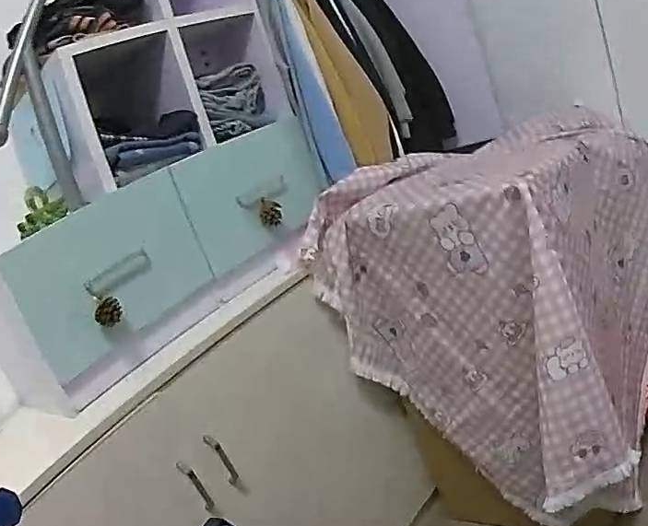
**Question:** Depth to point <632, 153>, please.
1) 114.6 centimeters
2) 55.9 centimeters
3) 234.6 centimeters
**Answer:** 1

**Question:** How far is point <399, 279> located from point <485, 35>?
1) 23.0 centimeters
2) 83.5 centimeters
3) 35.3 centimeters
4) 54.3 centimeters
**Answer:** 2

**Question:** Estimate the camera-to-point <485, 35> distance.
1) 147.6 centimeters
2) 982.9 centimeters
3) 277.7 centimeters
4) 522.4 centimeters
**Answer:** 1

